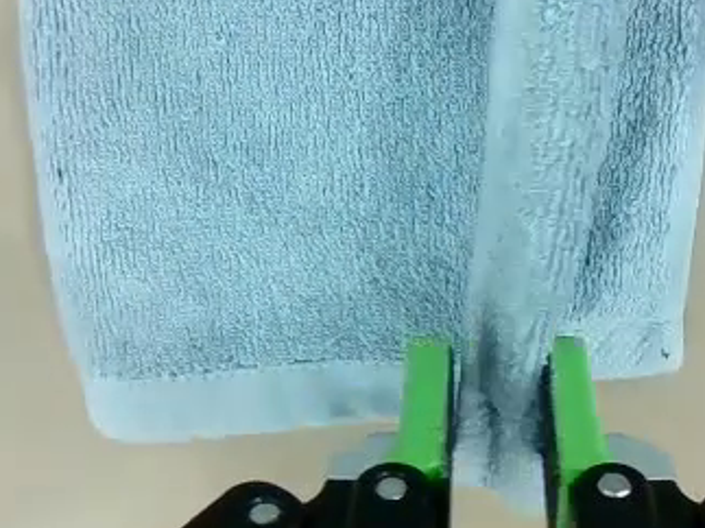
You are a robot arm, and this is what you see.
* **range to the towel seen at (276, 20):** 6.8 inches
* **the surface at (644, 221) camera range:** 7.3 inches
* **distance from camera to the surface at (116, 208):** 7.6 inches
